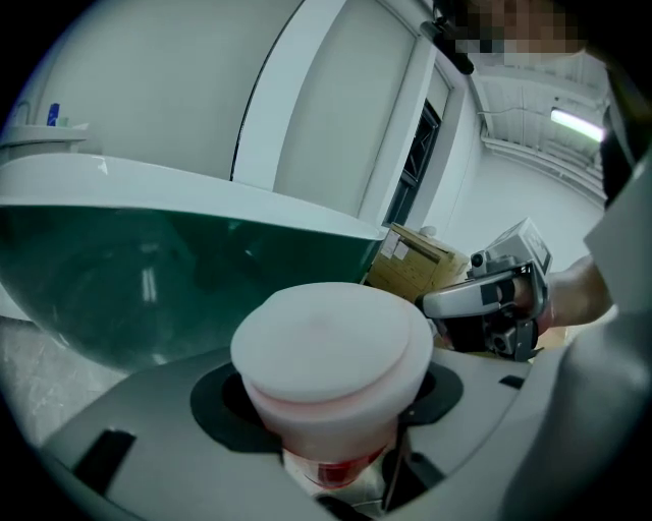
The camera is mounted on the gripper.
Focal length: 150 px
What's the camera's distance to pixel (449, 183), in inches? approximately 59.0 in
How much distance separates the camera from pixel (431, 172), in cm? approximately 144.5 cm
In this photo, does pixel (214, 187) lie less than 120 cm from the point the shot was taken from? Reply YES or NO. YES
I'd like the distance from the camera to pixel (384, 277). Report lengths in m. approximately 1.026 m
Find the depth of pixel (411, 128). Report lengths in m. approximately 0.869 m
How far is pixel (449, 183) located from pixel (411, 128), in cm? approximately 108.4 cm
